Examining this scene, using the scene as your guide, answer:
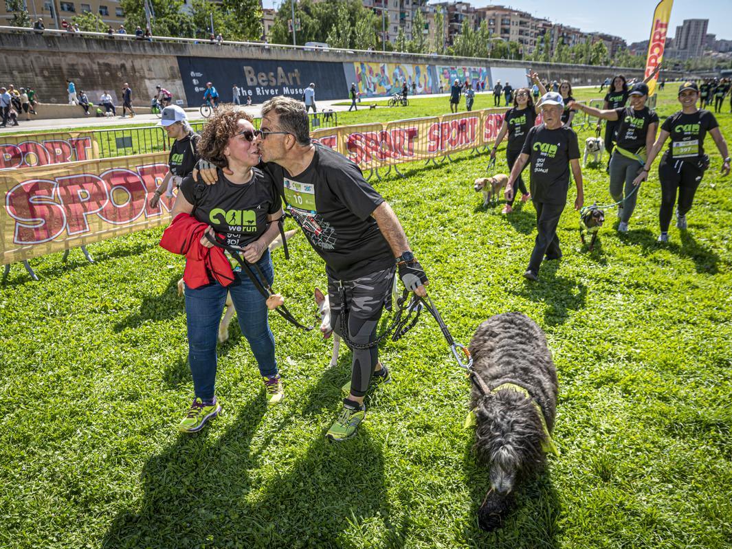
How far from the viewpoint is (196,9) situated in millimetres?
60632

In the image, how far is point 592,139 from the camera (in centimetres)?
1260

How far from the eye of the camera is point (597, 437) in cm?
371

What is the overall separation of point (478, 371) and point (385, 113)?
2922 cm

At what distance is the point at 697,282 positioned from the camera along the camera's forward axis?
243 inches

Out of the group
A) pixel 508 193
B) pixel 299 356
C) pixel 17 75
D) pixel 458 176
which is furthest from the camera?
pixel 17 75

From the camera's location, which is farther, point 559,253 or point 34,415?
point 559,253

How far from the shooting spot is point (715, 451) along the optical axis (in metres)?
3.48

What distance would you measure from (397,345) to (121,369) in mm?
3152

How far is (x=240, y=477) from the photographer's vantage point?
3450 millimetres

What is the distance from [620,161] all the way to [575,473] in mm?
6426

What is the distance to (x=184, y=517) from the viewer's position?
3150mm

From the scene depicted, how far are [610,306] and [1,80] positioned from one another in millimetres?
38972

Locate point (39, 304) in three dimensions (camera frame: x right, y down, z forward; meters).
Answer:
(-4.70, 0.43, 6.11)

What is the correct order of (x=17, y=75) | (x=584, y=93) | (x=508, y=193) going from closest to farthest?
1. (x=508, y=193)
2. (x=17, y=75)
3. (x=584, y=93)

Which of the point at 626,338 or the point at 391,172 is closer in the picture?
the point at 626,338

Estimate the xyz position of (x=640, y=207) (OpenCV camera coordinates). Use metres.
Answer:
(5.85, -1.42, 9.13)

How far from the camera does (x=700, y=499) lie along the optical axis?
3.11m

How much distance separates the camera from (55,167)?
22.8 feet

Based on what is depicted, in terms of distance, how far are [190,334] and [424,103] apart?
40907mm

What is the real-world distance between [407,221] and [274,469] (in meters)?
6.30

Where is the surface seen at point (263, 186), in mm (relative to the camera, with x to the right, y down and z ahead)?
(-846, -727, 3519)
